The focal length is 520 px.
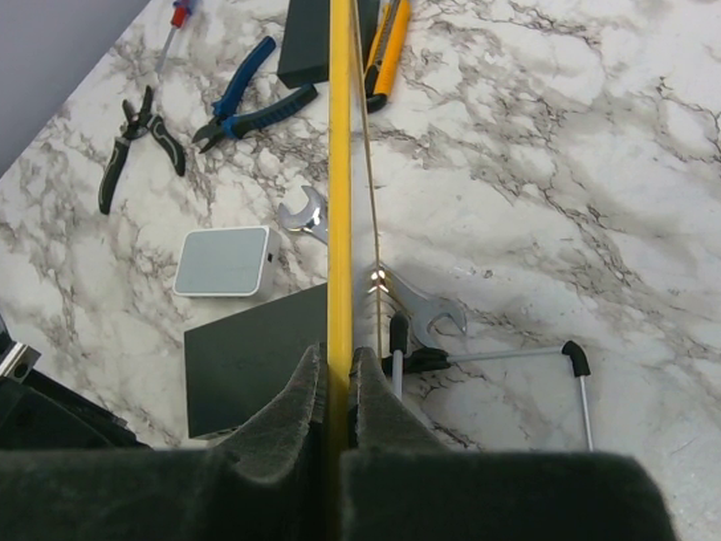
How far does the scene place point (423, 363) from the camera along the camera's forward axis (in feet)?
1.315

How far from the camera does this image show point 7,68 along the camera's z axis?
0.718 metres

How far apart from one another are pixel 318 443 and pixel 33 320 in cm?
66.7

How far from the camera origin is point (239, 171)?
1.845ft

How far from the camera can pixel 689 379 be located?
0.334 metres

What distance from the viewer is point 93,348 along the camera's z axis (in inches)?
22.28

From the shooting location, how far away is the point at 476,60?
48.8cm

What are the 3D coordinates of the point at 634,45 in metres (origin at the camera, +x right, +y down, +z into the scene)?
(0.227, -0.186, 0.429)

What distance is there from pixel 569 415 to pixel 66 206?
0.635m

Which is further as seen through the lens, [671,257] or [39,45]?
[39,45]

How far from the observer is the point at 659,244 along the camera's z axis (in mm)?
369

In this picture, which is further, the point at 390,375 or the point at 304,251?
the point at 304,251

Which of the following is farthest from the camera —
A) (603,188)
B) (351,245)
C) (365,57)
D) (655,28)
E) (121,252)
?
(121,252)

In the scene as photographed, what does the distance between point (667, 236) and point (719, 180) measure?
5.4 centimetres

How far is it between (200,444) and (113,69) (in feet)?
1.778

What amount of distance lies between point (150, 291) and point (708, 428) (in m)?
0.513

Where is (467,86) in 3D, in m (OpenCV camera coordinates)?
(0.098, -0.169, 0.481)

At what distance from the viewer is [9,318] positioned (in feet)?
2.105

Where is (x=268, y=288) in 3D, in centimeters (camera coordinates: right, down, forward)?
(-8.6, 1.7, 48.8)

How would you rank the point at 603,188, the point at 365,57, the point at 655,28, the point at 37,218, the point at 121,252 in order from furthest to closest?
1. the point at 37,218
2. the point at 121,252
3. the point at 365,57
4. the point at 655,28
5. the point at 603,188

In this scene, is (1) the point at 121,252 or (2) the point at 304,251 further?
(1) the point at 121,252

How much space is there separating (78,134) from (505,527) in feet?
2.653

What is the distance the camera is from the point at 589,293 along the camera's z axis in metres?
0.378
